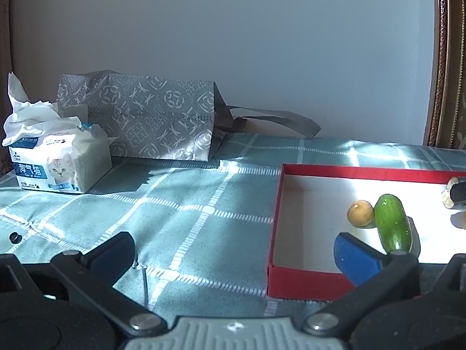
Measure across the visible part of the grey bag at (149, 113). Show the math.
True span: about 12.2 cm
Endpoints: (145, 158), (154, 76)
Apparent span = sqrt((154 - 145)^2 + (158 - 76)^2) = 82 px
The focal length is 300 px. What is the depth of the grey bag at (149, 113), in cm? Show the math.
Depth = focal length * true span / apparent span = 300 * 12.2 / 82 = 44.6 cm
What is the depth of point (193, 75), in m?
0.72
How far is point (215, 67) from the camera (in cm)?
70.6
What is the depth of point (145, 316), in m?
0.06
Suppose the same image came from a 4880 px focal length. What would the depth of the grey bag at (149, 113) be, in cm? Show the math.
Depth = focal length * true span / apparent span = 4880 * 12.2 / 82 = 726.0 cm
